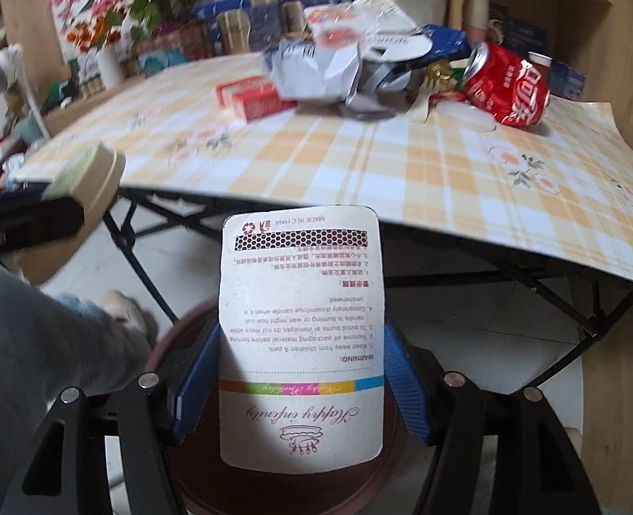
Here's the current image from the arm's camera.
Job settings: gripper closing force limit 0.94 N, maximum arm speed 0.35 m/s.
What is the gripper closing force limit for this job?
0.94 N
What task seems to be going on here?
The gripper seems to be dropping a piece of litter into a bin.
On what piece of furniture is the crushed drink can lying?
Table
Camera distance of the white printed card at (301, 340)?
Approximately 105 millimetres.
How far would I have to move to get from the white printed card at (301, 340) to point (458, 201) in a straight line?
They're about 122 millimetres apart.
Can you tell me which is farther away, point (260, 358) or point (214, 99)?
I think point (214, 99).
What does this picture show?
A gripper holds an upside-down white printed card over a dark reddish-brown bin, in front of a table with a checked floral cloth and assorted clutter.
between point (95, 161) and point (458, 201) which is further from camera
Point (458, 201) is farther.
